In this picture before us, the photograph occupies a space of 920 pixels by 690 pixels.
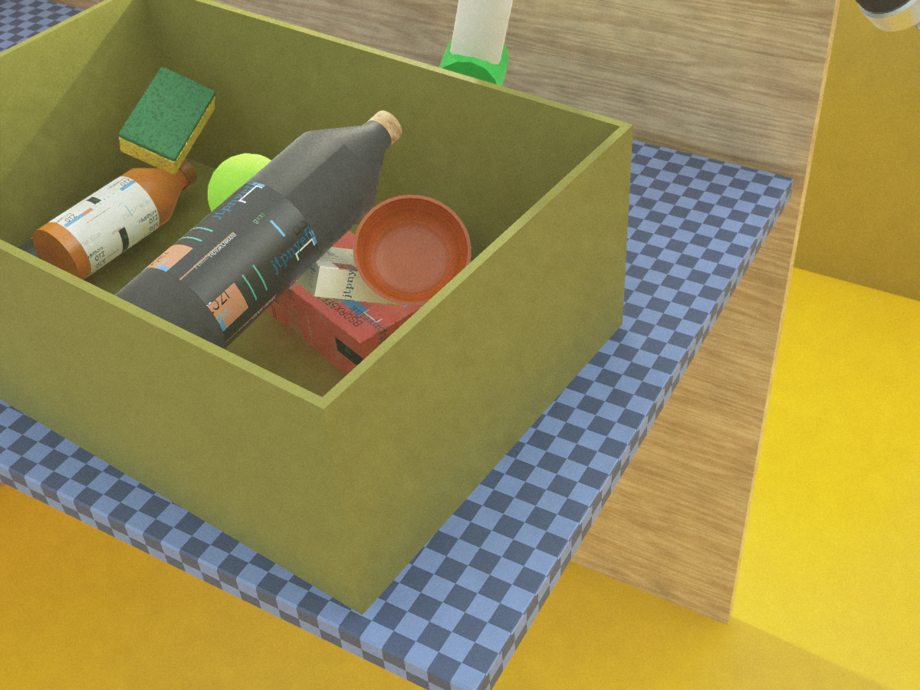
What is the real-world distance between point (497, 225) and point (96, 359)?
0.413m

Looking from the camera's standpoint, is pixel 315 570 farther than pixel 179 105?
No

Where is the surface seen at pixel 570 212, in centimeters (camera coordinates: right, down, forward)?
(8.8, -10.6, 90.9)

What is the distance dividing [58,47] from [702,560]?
1.187 metres

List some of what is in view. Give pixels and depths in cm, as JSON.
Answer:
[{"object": "sponge", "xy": [167, 120], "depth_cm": 116.9}]

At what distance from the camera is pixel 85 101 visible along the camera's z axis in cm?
121.2

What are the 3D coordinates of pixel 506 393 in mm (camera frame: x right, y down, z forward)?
(38, 40, 932)

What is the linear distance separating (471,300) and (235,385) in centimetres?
18.1

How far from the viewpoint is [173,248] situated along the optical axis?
2.905 ft

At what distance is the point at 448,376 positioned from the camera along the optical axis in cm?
83.7

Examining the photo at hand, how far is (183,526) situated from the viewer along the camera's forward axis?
935 mm

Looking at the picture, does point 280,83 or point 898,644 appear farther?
point 898,644

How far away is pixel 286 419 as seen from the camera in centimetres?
75.1

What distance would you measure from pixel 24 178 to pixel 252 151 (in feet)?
0.800

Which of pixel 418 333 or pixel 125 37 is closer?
pixel 418 333

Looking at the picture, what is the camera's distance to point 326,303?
40.99 inches

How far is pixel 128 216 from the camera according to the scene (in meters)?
1.128

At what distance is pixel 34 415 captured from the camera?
1.033 metres
